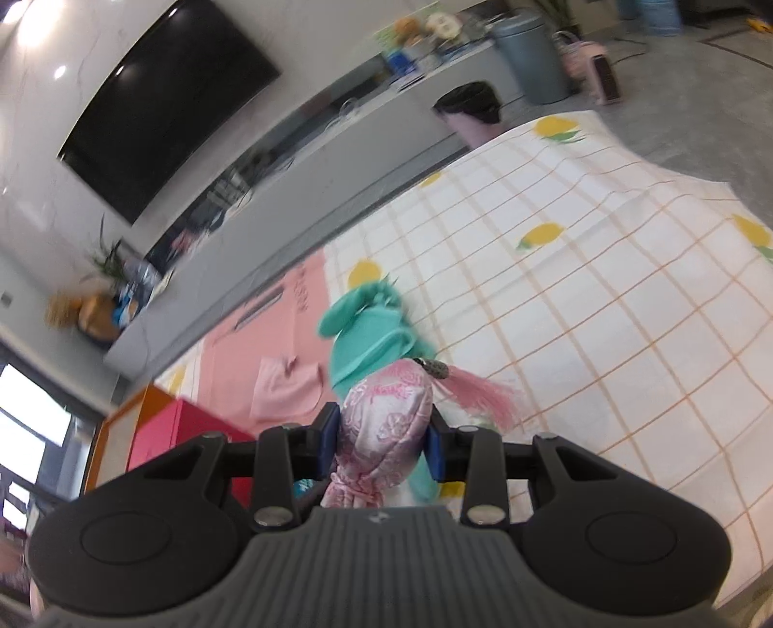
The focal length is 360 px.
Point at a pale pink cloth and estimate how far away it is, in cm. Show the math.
Location: (385, 413)
Opposite edges: (340, 427), (422, 445)
Span in pixels = √((422 - 340)² + (445 - 427)²) = 84 px
Actual span ≈ 3.1 cm
Depth = focal length · actual span / span in pixels = 360 · 3.1 / 84 = 13.3 cm
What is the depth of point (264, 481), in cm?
7.1
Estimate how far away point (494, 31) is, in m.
1.079
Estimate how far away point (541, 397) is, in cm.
24.1
